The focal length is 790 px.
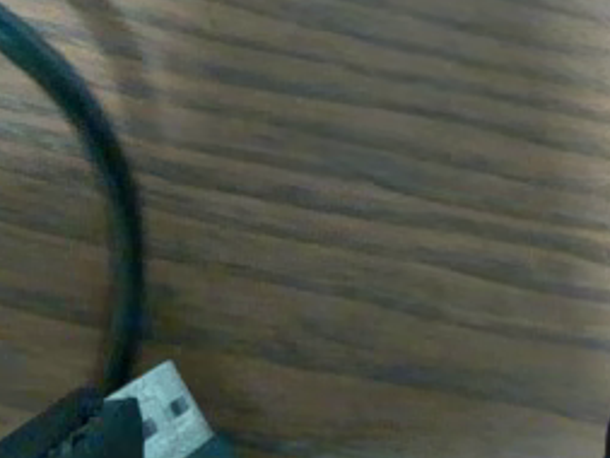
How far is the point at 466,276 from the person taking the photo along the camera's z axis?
4.97 inches

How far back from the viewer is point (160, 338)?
117mm

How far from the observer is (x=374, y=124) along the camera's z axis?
0.125 m

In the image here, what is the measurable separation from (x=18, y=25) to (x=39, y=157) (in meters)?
0.020

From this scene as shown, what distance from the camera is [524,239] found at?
128 mm

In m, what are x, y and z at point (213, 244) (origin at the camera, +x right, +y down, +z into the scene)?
(-0.013, 0.002, 0.119)

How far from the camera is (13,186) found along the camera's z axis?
0.115 m

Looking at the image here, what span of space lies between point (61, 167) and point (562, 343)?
83 millimetres

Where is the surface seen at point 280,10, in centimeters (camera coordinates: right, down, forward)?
(-0.4, -3.5, 12.4)

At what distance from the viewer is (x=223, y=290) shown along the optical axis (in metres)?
0.119

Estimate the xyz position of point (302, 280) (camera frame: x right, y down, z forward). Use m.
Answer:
(0.000, 0.008, 0.121)

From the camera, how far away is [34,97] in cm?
11.6

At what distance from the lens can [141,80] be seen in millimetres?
119

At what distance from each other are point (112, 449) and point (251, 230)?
0.122ft

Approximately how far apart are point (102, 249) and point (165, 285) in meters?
0.010

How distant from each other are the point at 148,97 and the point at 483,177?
5.5 cm

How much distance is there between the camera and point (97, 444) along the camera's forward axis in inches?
3.66

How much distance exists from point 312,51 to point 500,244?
0.144ft
